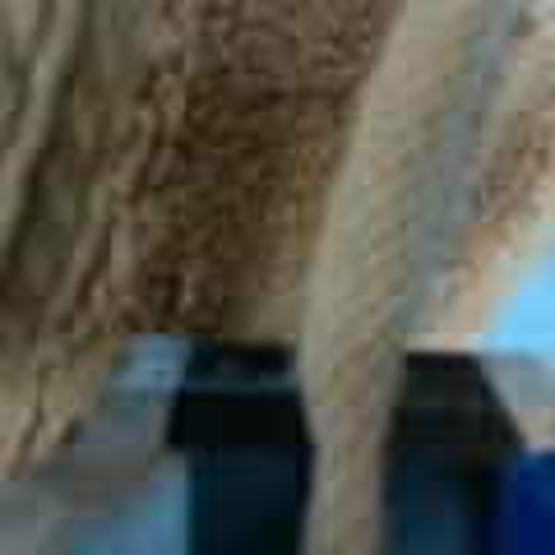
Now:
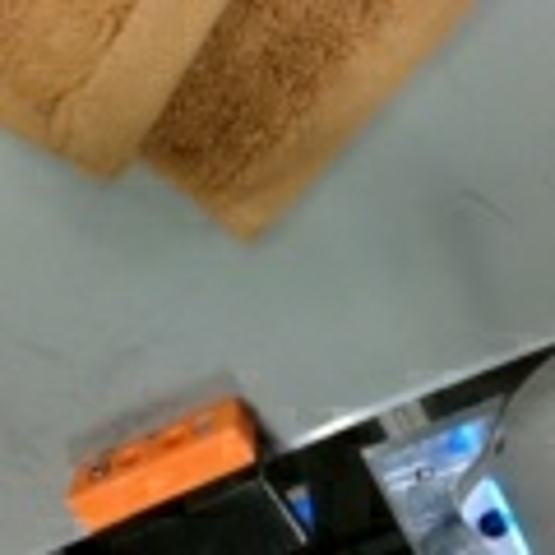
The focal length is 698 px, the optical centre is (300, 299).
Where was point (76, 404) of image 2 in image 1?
out of view
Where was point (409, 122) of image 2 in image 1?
out of view
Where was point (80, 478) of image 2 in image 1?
out of view
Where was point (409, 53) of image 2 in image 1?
out of view
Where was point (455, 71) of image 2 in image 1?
out of view
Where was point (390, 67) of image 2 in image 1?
out of view
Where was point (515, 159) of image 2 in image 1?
out of view
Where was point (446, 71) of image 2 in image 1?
out of view
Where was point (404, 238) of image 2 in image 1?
out of view
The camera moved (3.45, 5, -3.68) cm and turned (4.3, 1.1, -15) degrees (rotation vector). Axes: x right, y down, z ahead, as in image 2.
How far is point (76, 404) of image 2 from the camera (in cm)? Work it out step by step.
Same point in image 1: out of view, so can't triangulate
Depth by eye ≈ 21.1 cm
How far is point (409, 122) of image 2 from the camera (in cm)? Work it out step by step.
Same point in image 1: out of view, so can't triangulate
Depth by eye ≈ 17.6 cm
